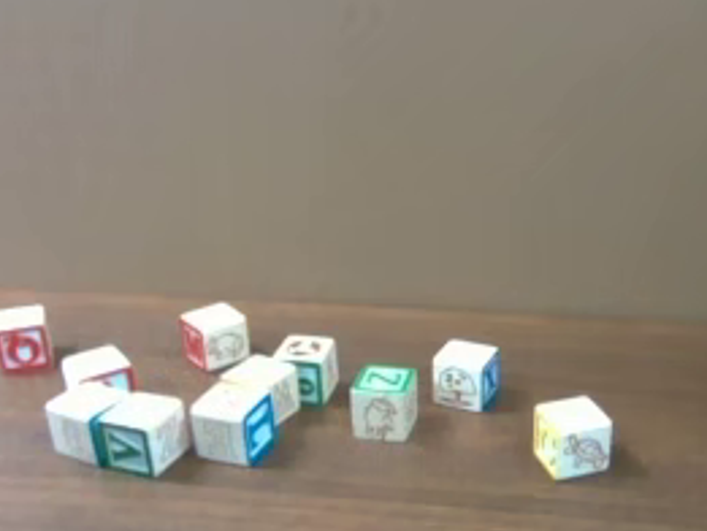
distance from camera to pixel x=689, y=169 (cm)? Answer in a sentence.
Pixel x=689, y=169 has a depth from the camera of 56.4 cm.
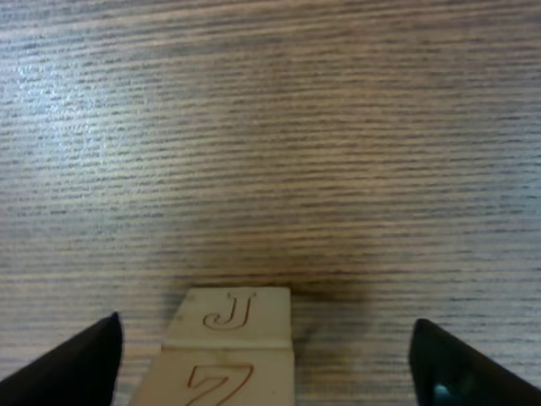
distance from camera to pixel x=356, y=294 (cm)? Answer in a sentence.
Pixel x=356, y=294 has a depth from the camera of 11.0 cm.
